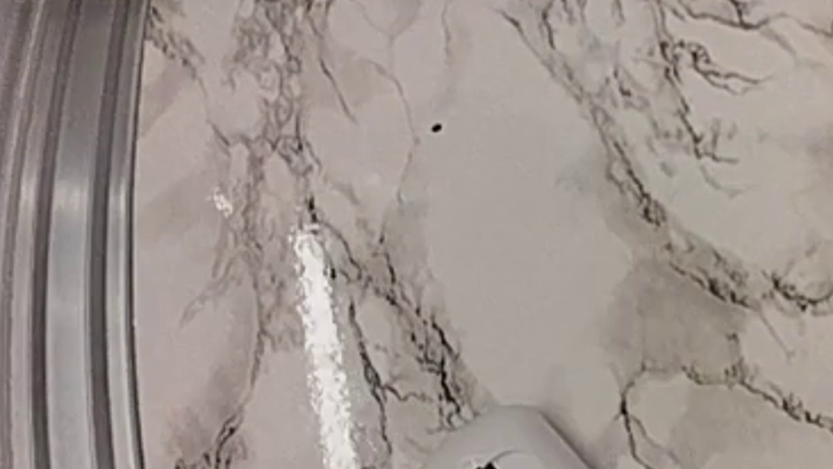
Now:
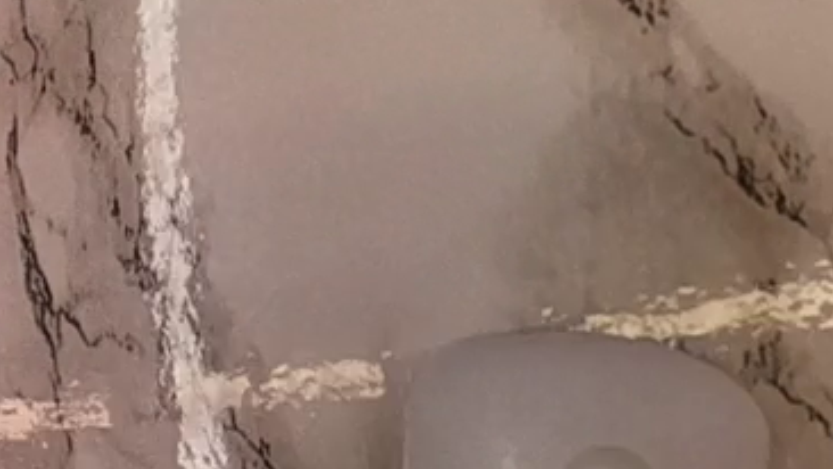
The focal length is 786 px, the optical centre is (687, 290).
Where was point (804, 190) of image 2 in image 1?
[745, 289]
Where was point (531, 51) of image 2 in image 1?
[604, 247]
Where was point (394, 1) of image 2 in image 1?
[537, 232]
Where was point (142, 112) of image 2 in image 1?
[422, 293]
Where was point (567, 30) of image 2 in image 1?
[619, 235]
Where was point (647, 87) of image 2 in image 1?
[660, 254]
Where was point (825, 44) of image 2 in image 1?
[746, 218]
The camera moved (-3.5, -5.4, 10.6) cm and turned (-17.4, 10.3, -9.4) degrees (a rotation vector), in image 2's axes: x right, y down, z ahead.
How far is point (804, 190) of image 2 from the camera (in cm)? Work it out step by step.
Same point in image 1: (745, 289)
Lens distortion: small
Corrected for the turn = (745, 289) rotated by (17.4, -10.3, 9.4) degrees = (622, 41)
Parallax in x = 622 - 804 = -182 px
Pixels from centre = 622 - 687 = -65 px
Depth = (focal length * move right - pixels from centre * move ahead) / parallax = (786 * (-3.5) - (-65) * 10.6) / (-182) = (-2751 - (-689)) / (-182) = -2062 / (-182) = 11.3 cm
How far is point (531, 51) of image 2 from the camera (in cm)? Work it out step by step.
Same point in image 1: (604, 247)
Lens distortion: too large to triangulate
Depth by eye ≈ 10.2 cm
